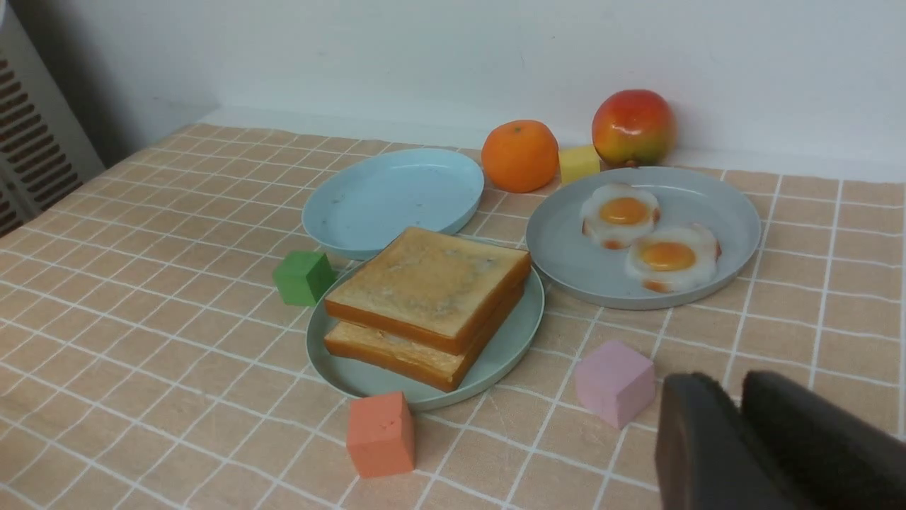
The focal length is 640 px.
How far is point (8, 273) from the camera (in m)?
0.730
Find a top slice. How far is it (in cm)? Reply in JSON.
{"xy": [422, 292], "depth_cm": 47.9}
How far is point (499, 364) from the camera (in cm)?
46.5
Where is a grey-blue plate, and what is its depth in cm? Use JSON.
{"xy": [696, 199], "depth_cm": 57.8}
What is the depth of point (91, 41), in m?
1.084
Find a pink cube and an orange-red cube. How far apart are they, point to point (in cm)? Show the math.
Pink cube: pixel (614, 372), depth ≈ 39.9 cm
Orange-red cube: pixel (382, 431), depth ≈ 39.8 cm
Offset across the image ≈ 14.8 cm
Depth offset = 39.9 - 39.8 = 0.1 cm
Distance = √(offset across the image² + depth offset²) = √(14.8² + 0.1²) = 14.8 cm
